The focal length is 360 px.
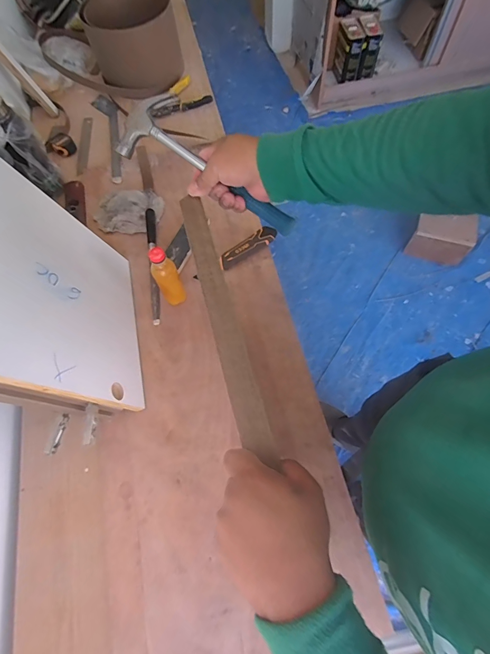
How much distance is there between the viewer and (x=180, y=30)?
1200 millimetres

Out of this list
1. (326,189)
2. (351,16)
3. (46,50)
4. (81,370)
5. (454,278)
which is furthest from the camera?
(351,16)

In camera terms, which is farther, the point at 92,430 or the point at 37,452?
the point at 37,452

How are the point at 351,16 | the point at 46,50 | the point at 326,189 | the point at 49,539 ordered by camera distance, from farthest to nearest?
the point at 351,16, the point at 46,50, the point at 49,539, the point at 326,189

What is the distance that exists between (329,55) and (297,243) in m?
0.973

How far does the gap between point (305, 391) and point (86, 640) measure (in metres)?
0.571

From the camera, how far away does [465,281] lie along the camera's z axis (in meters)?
1.481

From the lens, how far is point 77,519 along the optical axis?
678 millimetres

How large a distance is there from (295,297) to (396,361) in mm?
471

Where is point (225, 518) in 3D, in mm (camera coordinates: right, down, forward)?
(-15, 151, 283)

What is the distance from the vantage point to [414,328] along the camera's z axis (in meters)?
1.436

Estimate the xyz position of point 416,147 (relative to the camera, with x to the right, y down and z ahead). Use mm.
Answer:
(151, -158, 317)

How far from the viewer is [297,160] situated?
1.263 ft

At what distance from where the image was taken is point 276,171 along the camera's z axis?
40.3cm

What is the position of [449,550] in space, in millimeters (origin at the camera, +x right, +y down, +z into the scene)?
(135, 147, 236)

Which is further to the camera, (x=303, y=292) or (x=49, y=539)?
(x=303, y=292)

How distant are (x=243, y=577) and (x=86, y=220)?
95.1 cm

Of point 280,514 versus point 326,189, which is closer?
point 280,514

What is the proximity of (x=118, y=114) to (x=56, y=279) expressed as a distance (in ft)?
2.684

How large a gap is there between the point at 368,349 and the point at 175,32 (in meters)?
1.283

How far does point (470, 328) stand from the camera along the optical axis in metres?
1.416

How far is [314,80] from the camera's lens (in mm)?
1822

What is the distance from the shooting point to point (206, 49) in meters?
2.296
